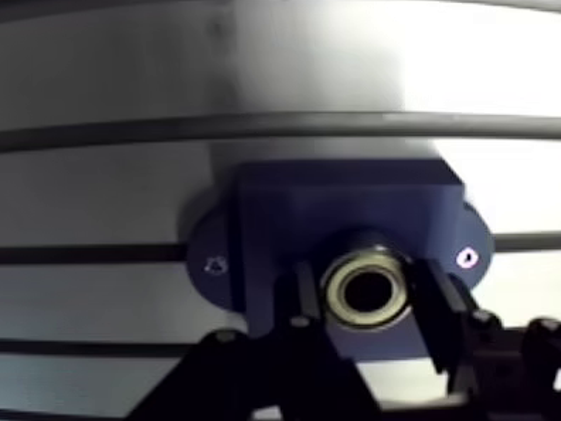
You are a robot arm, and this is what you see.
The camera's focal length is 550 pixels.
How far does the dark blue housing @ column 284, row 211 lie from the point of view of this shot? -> 0.175m
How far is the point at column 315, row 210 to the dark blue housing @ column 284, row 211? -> 0.010m
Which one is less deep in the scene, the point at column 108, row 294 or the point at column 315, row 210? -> the point at column 315, row 210
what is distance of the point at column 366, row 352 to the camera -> 0.195m
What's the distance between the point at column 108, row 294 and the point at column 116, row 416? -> 0.076m
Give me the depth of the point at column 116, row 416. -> 0.250m
